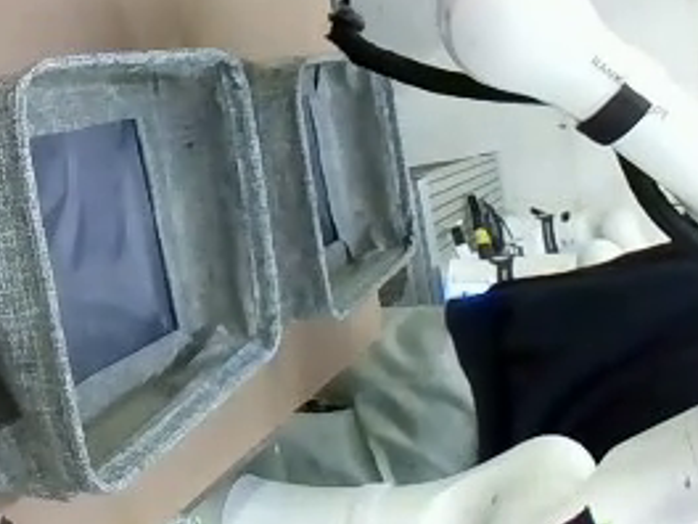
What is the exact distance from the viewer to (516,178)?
365.4 cm

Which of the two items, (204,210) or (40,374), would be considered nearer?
(40,374)

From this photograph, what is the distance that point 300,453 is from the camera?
44.82 inches

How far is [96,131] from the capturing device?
62.3 centimetres

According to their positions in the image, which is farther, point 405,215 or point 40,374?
point 405,215

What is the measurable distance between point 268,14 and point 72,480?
0.608 m

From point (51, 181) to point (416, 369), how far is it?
664 millimetres

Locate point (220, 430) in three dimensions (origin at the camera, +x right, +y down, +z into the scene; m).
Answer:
(-0.101, 0.134, 0.755)

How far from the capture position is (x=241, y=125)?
0.679 m

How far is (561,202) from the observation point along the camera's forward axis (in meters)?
3.610

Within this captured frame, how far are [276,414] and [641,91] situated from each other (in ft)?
1.426

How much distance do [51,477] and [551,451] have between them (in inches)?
24.53

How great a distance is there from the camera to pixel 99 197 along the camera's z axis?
62.1 centimetres

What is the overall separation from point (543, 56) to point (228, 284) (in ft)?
0.927

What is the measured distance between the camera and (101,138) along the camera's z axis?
2.055 ft

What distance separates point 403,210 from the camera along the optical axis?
104.5cm

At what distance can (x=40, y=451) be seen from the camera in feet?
1.493

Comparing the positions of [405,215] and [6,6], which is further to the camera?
[405,215]

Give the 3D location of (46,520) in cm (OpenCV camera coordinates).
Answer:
(-17.9, 15.4, 53.9)

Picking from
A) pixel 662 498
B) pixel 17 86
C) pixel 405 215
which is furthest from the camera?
pixel 405 215

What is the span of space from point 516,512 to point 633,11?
2865 mm

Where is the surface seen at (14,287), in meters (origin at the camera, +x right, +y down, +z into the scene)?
(-0.154, 0.011, 0.426)

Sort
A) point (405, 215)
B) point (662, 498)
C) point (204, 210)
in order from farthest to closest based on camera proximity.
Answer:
1. point (405, 215)
2. point (662, 498)
3. point (204, 210)
